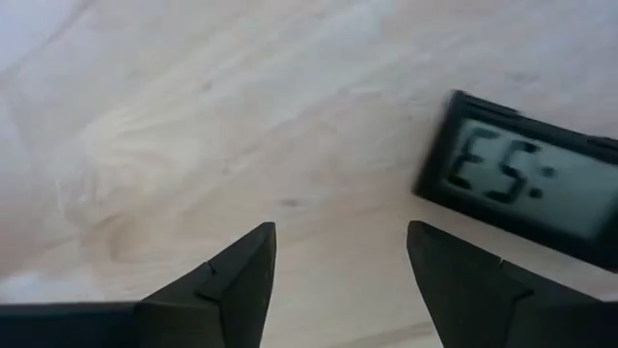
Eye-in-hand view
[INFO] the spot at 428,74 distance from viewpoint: 115 mm.
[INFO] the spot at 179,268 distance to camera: 165 mm.
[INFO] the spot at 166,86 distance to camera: 151 mm.
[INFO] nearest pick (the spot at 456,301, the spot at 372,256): The spot at 456,301.
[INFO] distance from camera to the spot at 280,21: 129 mm.
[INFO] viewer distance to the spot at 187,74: 146 mm.
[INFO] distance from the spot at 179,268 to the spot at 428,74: 151 mm.
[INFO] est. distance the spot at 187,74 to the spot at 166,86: 14 mm.
